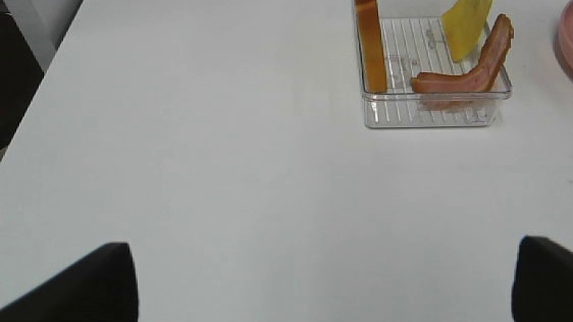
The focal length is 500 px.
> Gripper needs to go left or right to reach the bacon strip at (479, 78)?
right
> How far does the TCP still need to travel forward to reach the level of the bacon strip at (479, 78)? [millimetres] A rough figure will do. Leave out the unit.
379
